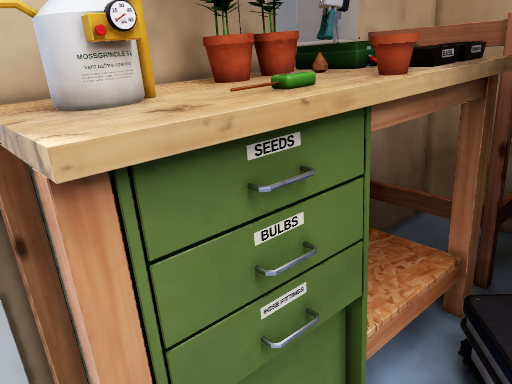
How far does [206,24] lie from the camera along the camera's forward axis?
1.182 metres

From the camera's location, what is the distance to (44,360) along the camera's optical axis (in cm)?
108.2

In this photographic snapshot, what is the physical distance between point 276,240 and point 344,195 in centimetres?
19.4

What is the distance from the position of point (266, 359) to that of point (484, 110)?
951 millimetres

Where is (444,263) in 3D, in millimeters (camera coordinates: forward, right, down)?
(1334, 622, 236)

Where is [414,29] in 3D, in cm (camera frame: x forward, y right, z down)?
(152.0, 59.6, -61.1)

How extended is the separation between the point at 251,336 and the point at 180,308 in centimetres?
17.9

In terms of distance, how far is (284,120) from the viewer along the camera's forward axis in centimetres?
61.2

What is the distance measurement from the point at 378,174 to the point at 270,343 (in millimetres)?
1390

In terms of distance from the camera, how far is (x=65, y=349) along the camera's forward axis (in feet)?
3.412

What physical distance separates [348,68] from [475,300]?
0.740 metres

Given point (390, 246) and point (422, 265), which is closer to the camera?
point (422, 265)

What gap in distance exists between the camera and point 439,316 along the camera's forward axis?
145.0 cm

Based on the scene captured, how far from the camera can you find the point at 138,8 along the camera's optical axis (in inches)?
29.02

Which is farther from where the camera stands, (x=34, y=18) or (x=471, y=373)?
(x=471, y=373)

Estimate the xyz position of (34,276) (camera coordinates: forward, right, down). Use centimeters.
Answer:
(95.2, -52.2, 19.9)

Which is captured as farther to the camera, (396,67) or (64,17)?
(396,67)

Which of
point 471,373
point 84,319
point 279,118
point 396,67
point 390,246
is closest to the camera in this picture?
point 84,319

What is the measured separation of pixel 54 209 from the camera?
1.522 feet

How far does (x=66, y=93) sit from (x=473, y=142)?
1.128 meters

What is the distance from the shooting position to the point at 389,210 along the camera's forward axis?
82.17 inches

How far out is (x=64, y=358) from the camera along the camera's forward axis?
3.423ft

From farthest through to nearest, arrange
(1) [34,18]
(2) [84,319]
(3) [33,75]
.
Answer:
(3) [33,75] → (1) [34,18] → (2) [84,319]
